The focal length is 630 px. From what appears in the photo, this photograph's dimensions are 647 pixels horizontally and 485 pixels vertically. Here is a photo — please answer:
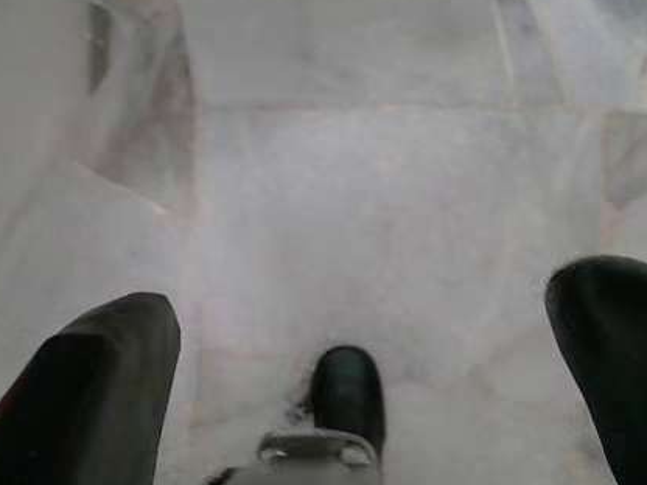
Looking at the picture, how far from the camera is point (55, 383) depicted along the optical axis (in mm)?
65

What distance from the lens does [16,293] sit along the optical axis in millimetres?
664

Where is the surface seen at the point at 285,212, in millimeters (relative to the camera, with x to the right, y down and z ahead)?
(-40, -31, 651)

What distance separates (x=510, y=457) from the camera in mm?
623

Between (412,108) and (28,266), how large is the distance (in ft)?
1.451

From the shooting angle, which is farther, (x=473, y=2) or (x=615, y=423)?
(x=473, y=2)

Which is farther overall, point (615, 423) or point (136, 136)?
point (136, 136)

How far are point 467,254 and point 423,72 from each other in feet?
0.622

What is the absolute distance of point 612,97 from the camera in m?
0.646

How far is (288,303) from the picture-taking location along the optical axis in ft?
2.112

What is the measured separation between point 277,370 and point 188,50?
351mm

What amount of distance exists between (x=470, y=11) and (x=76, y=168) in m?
0.443

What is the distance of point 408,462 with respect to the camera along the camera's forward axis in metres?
0.627

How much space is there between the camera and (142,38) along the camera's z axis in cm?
67.9

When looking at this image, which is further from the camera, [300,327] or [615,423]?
[300,327]

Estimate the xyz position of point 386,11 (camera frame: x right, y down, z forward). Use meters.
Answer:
(0.063, -0.236, 0.662)

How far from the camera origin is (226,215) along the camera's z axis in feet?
2.145

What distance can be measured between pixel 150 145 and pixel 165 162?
26 mm

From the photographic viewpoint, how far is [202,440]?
0.639 m

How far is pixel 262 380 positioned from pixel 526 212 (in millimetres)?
314

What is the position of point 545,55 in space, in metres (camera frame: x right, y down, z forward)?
(0.219, -0.186, 0.651)
